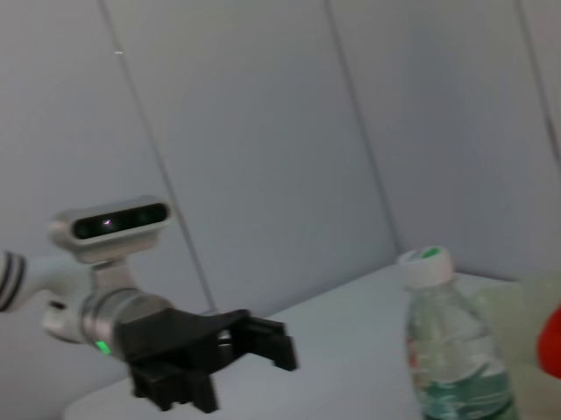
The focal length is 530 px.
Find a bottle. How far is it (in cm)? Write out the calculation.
Position in the image: (447, 350)
Endpoints: (407, 350), (489, 328)
Size in pixels = √((489 - 407)² + (350 - 328)²) = 85 px
True size ≈ 5.2 cm
Depth = focal length · true size / size in pixels = 530 · 5.2 / 85 = 32.4 cm
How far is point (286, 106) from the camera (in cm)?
89.9
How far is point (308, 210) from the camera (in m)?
0.922
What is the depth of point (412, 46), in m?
0.751
